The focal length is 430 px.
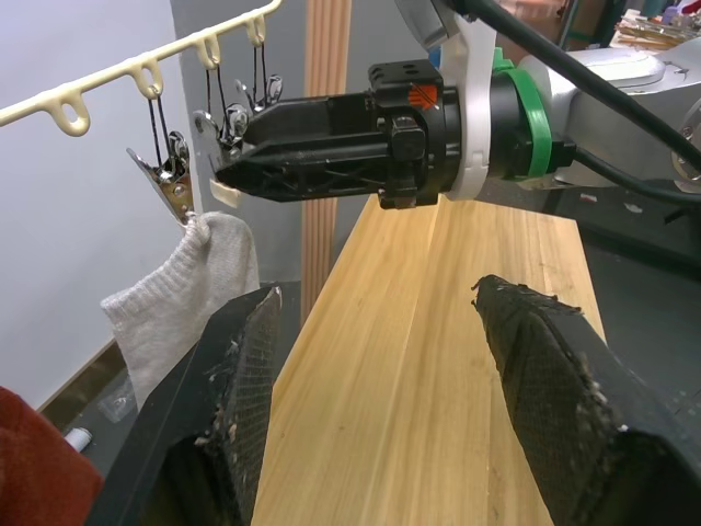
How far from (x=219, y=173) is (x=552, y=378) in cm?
14.6

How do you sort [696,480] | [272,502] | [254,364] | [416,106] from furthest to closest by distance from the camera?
[272,502]
[416,106]
[254,364]
[696,480]

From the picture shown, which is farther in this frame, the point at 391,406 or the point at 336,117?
the point at 391,406

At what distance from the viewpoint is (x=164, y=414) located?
2.38 inches

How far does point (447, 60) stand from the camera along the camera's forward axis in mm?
175

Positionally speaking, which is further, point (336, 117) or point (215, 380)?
point (336, 117)

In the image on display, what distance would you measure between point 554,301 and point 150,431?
0.237 ft

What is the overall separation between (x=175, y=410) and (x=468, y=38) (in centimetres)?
15.9

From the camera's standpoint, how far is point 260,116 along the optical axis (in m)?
0.188

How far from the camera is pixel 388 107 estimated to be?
172 mm

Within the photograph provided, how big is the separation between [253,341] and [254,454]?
0.019 meters

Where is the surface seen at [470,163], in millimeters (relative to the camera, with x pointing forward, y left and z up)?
(181, -51, 40)

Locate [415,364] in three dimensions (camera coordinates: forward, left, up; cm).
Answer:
(38.2, -5.9, -9.4)

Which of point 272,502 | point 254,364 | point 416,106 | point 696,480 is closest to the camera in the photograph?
point 696,480

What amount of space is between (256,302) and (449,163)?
124mm

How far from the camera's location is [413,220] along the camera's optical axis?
0.571m

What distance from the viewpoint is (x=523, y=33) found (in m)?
0.142

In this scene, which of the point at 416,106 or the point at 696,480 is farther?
the point at 416,106

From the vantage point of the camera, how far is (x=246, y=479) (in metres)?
0.068

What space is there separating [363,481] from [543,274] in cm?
31.4

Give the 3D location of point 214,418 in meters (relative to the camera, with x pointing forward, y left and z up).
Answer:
(0.058, 0.018, -0.022)

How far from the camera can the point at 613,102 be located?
15.8 centimetres

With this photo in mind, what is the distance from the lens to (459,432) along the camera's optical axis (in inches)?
13.08
